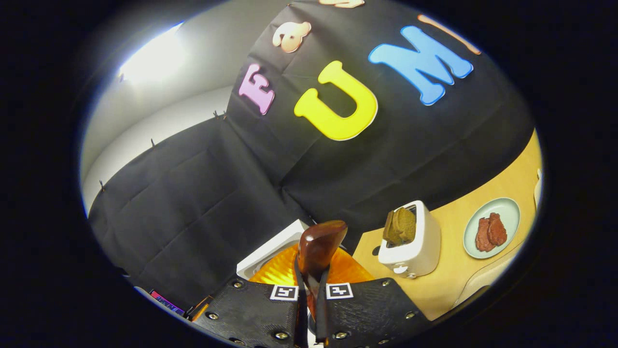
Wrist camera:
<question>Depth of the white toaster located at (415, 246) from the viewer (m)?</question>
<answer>~0.262 metres</answer>
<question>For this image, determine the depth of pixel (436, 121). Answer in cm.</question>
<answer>~36.4 centimetres</answer>
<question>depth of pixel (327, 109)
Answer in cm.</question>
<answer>~57.5 centimetres</answer>
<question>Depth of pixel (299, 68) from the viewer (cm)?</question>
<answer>~53.1 centimetres</answer>
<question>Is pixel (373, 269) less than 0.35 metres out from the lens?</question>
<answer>no</answer>
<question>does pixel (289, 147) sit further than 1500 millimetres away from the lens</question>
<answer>no</answer>
